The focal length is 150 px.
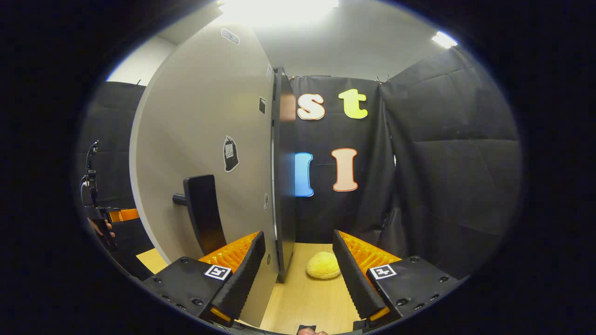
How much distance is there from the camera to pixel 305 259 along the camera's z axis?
0.657 metres

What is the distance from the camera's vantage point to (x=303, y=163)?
89.0 cm

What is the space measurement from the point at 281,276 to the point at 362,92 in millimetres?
1347

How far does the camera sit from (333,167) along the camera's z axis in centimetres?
92.8

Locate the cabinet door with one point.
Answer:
(205, 139)

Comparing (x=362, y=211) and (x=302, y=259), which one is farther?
(x=362, y=211)

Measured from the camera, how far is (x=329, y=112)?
0.921 metres

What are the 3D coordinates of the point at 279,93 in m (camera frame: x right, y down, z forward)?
(-0.054, -0.237, 0.350)

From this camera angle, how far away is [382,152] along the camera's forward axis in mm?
869

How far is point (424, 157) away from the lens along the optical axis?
522 mm

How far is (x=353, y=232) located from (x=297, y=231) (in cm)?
40.3

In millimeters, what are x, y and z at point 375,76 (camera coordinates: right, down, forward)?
(639, -908, 886)

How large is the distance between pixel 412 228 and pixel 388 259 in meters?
0.768

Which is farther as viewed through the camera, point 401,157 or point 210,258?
point 401,157

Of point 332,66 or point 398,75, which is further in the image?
point 332,66

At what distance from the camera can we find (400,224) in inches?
27.89

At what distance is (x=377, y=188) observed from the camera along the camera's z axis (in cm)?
87.0

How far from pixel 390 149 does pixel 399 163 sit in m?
0.134
